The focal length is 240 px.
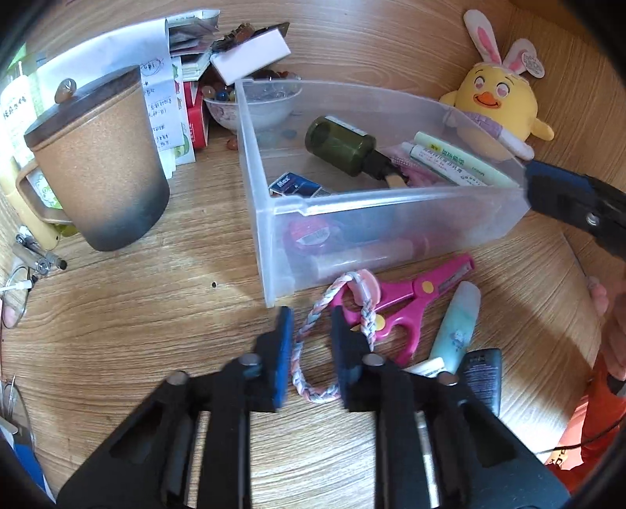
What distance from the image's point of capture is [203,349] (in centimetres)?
11.3

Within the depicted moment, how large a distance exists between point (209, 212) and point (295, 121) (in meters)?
0.12

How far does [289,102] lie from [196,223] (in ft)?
0.44

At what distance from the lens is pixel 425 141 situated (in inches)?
7.22

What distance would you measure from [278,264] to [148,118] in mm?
135

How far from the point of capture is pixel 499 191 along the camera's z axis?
11.2 centimetres

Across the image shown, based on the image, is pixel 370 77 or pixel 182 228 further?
pixel 370 77

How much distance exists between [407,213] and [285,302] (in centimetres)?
8.2

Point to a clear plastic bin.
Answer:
(391, 199)

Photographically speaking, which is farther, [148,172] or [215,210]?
[215,210]

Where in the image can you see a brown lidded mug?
(98, 165)

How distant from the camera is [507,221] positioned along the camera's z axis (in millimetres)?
167

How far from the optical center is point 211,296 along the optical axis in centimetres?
13.2

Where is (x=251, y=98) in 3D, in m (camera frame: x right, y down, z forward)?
(-0.053, -0.135, 0.173)

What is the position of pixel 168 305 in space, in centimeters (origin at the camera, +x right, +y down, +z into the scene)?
(-8.6, 3.2, 12.4)

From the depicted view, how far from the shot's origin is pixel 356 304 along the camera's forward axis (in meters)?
0.14

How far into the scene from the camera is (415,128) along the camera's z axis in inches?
9.50

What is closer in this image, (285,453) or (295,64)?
(285,453)

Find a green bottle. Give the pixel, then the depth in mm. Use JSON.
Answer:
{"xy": [340, 144], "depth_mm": 180}

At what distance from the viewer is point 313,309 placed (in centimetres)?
13.2

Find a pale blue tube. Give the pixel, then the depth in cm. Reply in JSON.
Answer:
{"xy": [457, 325], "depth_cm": 12.4}
